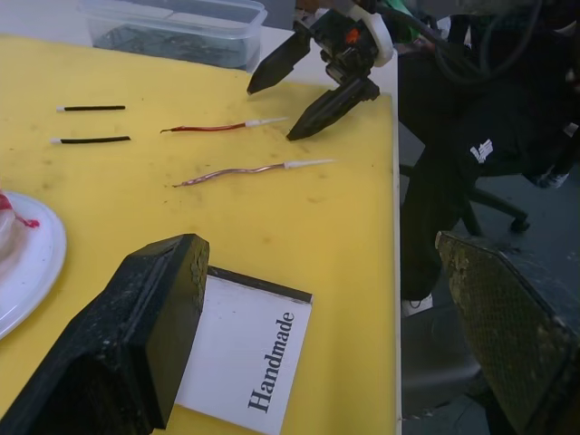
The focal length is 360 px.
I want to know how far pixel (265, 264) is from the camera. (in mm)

roughly 208 millimetres

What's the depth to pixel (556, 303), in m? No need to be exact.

roughly 0.06 metres

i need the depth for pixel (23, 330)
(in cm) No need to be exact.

roughly 17 centimetres

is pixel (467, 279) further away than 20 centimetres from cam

nope

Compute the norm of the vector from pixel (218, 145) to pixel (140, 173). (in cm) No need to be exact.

roughly 7 centimetres

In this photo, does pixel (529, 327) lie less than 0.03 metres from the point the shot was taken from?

nope

